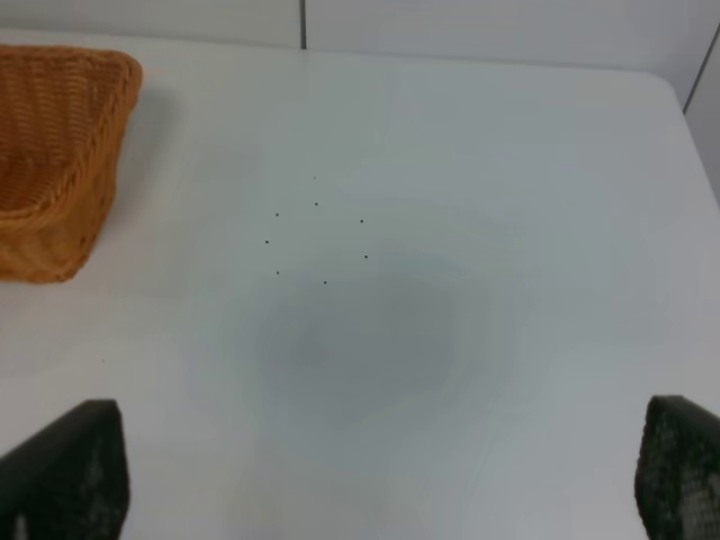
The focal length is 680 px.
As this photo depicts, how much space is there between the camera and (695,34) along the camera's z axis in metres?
0.665

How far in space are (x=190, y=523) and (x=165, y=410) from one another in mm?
75

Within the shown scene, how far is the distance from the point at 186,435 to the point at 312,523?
0.095 m

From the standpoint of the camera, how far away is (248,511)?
0.387 metres

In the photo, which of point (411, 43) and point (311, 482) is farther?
point (411, 43)

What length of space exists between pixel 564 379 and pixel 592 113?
305 millimetres

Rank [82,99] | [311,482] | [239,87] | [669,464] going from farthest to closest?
[239,87] > [82,99] > [311,482] > [669,464]

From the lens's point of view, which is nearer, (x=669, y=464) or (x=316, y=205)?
(x=669, y=464)

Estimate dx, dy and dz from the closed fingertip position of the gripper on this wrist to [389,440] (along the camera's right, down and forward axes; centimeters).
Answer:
(1.4, 7.3, 29.7)

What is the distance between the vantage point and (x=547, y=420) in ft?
1.407

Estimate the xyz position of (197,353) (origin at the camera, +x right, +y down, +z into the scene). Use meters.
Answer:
(-0.109, 0.055, 0.456)

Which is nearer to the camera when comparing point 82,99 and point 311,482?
point 311,482

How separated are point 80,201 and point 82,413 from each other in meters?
0.385

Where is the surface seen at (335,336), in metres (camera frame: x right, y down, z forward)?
(-0.018, 0.045, 0.468)

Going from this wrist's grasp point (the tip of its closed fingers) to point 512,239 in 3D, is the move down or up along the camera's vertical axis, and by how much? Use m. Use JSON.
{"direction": "up", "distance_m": 0.055}

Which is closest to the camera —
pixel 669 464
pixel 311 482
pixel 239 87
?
pixel 669 464

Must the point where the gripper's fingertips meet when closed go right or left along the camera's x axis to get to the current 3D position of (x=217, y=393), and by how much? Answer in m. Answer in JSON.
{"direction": "left", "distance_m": 0.094}

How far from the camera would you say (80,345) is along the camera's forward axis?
45.8cm

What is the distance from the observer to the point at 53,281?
48.9 centimetres

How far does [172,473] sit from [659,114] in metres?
0.530

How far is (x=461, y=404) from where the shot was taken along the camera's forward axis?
1.427ft

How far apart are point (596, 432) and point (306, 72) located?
1.435 ft

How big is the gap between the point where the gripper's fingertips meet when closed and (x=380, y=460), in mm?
300

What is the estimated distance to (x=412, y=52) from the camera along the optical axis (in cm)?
70.5

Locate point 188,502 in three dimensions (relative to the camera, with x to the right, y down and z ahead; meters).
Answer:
(-0.098, 0.130, 0.389)

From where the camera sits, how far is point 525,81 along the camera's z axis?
2.225 feet

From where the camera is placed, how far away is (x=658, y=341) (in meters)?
0.472
